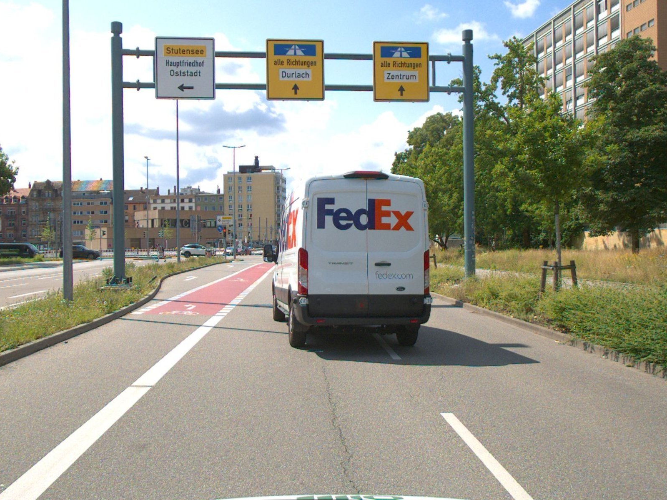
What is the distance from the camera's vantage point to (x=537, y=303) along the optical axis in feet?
43.3

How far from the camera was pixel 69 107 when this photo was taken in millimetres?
14499

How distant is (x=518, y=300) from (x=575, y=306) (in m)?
3.43

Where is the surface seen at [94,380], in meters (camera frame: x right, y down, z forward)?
(-2.73, 1.42, 7.64)

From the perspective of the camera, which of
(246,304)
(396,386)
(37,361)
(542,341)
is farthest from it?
(246,304)

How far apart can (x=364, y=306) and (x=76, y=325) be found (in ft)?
18.1

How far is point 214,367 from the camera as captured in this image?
27.9 ft

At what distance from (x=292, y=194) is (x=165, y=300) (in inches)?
351

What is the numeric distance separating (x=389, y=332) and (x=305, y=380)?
3.00 metres

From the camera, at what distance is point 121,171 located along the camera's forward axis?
1963 centimetres

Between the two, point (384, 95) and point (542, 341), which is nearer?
point (542, 341)

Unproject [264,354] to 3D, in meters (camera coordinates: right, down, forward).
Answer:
(-0.99, 1.43, 9.61)

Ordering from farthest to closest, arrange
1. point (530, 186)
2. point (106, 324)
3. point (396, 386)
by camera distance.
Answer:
1. point (530, 186)
2. point (106, 324)
3. point (396, 386)

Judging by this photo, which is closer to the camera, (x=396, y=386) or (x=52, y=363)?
(x=396, y=386)

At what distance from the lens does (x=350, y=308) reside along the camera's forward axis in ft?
30.7

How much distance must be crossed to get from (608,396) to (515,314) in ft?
24.2

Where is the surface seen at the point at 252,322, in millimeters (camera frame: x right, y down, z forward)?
(-1664, 1408, 13730)

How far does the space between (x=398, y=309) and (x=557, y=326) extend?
14.3ft

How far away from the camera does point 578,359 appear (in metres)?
9.51

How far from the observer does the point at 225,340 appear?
434 inches

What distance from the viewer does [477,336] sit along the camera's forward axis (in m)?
11.8

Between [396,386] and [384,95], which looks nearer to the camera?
[396,386]

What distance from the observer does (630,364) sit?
8.93m
